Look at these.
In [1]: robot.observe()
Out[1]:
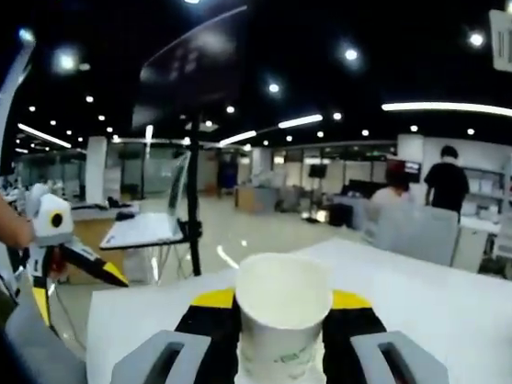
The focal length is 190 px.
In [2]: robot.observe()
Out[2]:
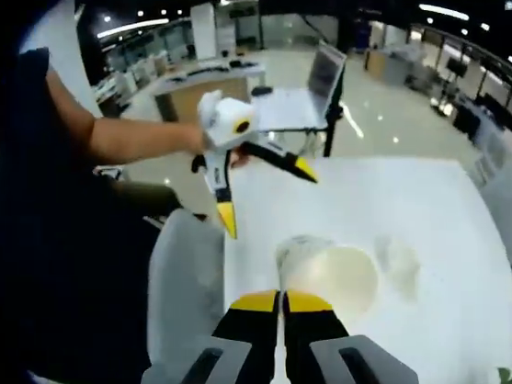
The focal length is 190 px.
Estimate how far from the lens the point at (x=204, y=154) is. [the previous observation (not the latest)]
Its depth is about 620cm.

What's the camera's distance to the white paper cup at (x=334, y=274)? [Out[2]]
10cm.

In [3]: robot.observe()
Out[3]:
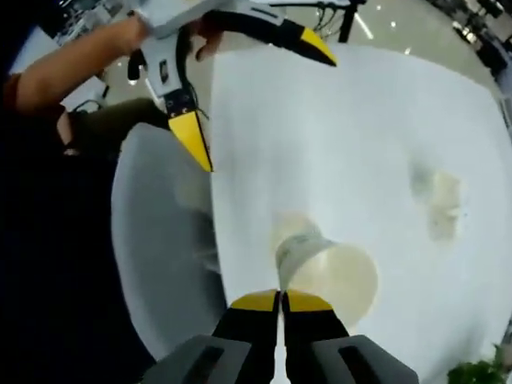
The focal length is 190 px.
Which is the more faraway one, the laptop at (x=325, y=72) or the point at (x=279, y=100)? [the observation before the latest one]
The point at (x=279, y=100).

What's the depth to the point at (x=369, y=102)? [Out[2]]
287cm, roughly.

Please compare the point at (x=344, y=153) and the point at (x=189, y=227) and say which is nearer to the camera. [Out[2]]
The point at (x=189, y=227) is nearer.

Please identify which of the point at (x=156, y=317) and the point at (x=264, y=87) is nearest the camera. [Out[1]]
That would be the point at (x=156, y=317).

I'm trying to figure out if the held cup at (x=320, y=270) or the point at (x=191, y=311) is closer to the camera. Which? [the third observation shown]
That would be the held cup at (x=320, y=270).

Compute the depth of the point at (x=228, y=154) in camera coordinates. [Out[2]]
Depth: 29cm.

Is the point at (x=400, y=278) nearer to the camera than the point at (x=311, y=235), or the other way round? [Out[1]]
That's the point at (x=400, y=278).

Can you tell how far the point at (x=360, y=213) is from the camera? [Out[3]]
Depth: 32cm.

